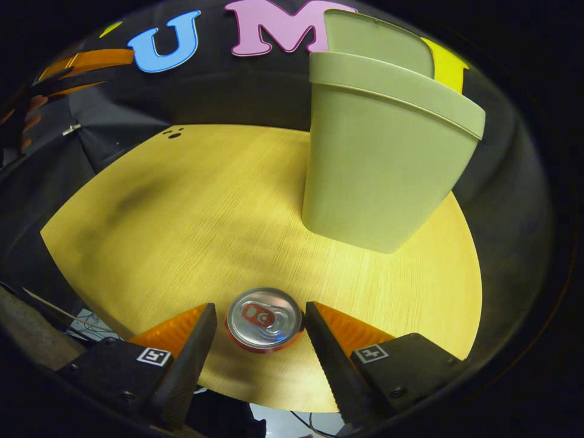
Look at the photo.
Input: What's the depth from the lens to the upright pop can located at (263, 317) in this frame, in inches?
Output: Around 4.7 inches.
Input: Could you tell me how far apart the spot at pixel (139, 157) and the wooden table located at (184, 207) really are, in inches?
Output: They're about 15.2 inches apart.
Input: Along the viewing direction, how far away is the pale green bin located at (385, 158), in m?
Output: Around 0.167 metres.
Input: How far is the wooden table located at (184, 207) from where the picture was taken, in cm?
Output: 31.2 centimetres from the camera.
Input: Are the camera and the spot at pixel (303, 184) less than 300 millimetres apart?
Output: No
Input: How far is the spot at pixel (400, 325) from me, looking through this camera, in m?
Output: I'd say 0.192 metres.
